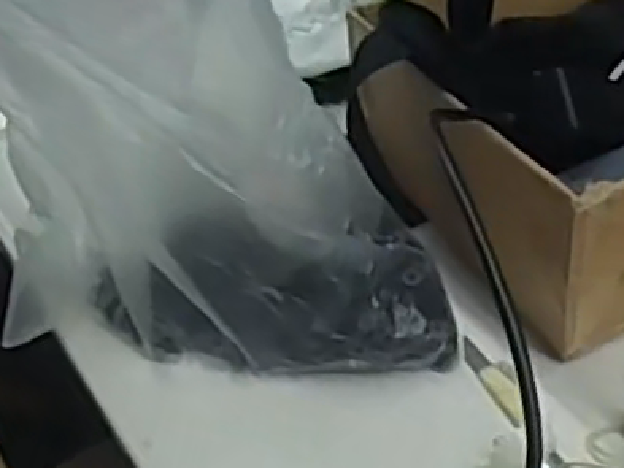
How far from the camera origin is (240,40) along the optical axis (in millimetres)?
446

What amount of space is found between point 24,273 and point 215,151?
0.439 ft

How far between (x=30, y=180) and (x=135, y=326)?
0.088 metres

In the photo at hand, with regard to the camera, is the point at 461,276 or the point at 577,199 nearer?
the point at 577,199

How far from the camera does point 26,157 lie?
492 mm

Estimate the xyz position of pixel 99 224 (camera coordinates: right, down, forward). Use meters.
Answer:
(-0.102, -0.005, 0.495)

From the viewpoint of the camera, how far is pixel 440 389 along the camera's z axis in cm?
48.5

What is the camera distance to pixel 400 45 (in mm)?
490

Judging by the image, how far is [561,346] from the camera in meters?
0.481

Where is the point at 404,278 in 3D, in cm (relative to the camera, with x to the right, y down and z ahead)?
(4.5, 2.1, 49.6)

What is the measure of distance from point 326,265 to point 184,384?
9.3 cm

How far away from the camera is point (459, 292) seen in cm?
51.8

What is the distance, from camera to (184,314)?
504 mm

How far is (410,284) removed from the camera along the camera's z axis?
19.49 inches

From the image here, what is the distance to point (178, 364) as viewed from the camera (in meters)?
0.512

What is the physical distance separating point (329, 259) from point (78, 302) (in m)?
0.142

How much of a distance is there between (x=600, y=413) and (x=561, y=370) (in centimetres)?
2.9

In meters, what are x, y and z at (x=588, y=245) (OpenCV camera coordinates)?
(0.118, 0.004, 0.435)

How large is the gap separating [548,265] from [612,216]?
3.9cm
